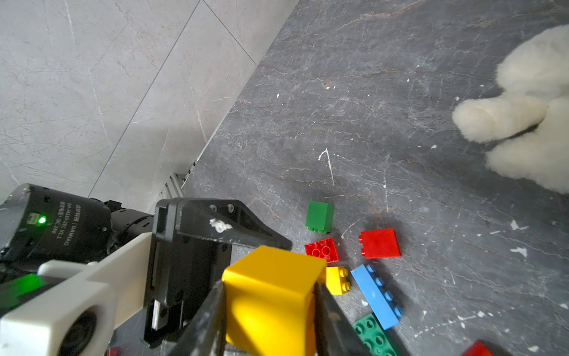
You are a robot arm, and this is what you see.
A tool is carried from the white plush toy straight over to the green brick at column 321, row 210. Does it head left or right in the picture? Left.
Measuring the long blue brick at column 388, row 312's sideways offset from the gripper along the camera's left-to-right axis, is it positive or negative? Positive.
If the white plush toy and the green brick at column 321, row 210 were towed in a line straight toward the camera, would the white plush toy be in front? Yes.
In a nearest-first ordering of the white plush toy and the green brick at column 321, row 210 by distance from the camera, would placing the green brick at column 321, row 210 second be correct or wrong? Correct.
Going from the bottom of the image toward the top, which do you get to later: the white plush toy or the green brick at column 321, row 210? The white plush toy.
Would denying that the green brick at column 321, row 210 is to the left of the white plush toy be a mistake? Yes.
